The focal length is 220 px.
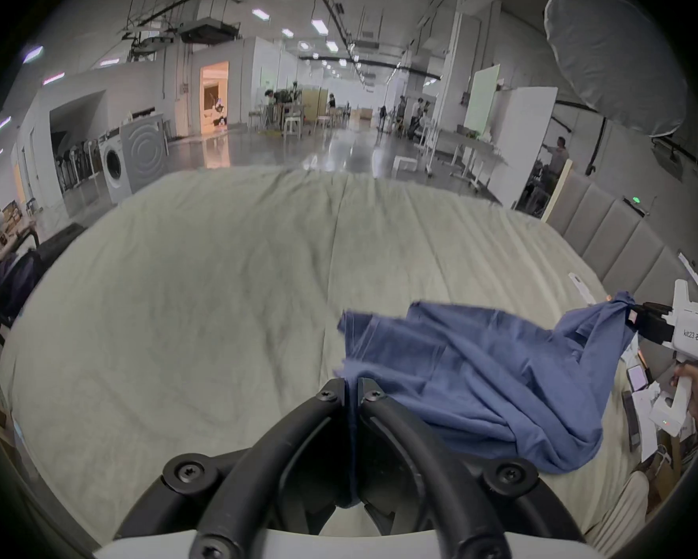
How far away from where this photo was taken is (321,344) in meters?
0.277

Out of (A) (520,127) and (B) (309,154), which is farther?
(B) (309,154)

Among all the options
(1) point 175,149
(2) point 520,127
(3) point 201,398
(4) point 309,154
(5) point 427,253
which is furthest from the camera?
(1) point 175,149

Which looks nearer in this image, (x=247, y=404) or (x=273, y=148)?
(x=247, y=404)

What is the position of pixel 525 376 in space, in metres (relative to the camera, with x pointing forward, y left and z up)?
(0.235, -0.250, -0.137)

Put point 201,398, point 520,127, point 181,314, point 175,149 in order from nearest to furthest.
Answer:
point 201,398 → point 181,314 → point 520,127 → point 175,149

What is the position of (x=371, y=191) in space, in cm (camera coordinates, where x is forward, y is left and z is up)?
(69.3, -7.3, 28.6)

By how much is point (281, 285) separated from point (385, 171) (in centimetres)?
290.2

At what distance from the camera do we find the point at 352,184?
28.32 inches

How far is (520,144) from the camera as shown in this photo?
1.973 meters

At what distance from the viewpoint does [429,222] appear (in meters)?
0.581

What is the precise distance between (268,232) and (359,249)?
19.4 cm

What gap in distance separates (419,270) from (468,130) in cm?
361.4

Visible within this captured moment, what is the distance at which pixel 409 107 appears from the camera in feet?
16.918

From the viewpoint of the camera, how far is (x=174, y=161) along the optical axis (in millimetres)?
2942

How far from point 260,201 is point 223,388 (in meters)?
0.488

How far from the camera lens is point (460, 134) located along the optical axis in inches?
97.35

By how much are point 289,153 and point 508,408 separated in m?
3.763

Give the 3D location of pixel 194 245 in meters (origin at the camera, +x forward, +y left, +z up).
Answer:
(0.388, 0.316, 0.071)

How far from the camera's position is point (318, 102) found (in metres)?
5.027

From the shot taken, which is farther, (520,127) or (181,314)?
(520,127)

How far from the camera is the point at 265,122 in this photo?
15.355 feet

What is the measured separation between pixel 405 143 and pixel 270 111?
3648 millimetres
